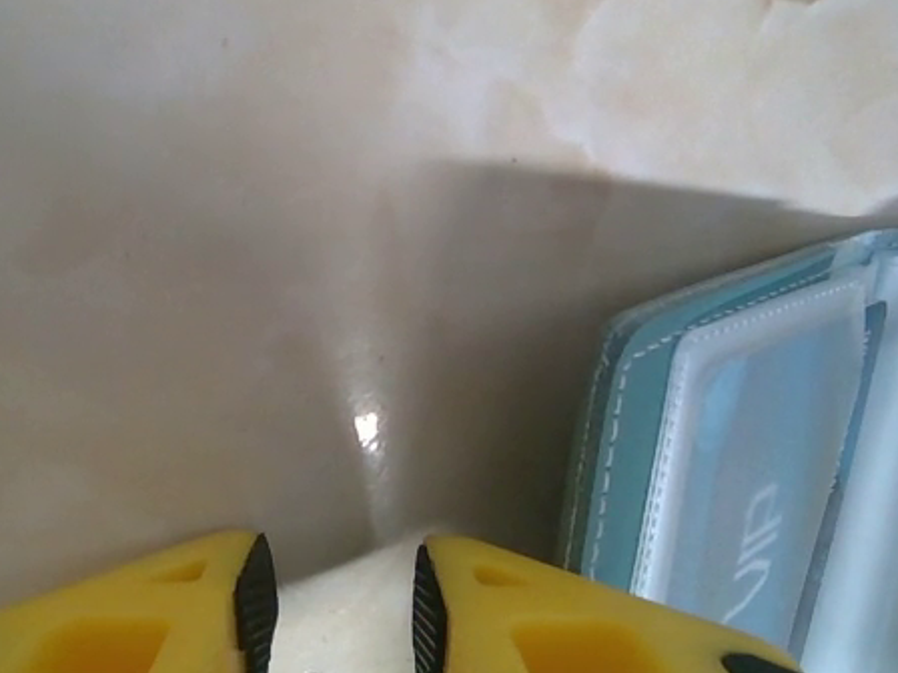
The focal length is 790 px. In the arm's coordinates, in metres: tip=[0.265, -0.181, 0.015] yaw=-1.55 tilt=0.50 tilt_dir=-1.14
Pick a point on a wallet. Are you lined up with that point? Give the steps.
Wallet: pixel (780, 461)
Going straight down, the gripper lands at: (327, 554)
Error right in the image ≈ 0.058 m
Error up in the image ≈ 0.008 m
Image right, in the arm's axes = (cos(yaw), sin(yaw)) = (cos(-1.55), sin(-1.55)) = (0.021, -1.000)
Image up, in the arm's axes = (-sin(yaw), cos(yaw)) = (1.000, 0.021)
Move = error right × image right + error up × image up = 0.058 × (0.021, -1.000) + 0.008 × (1.000, 0.021) = (0.009, -0.058) m
Target = tip + move = (0.265, -0.181) + (0.009, -0.058) = (0.274, -0.239) m
Distance to move = √(0.009² + (-0.058)²) = 0.059 m
Lined up (within 0.02 m)? 0.059 ≥ 0.02, so no
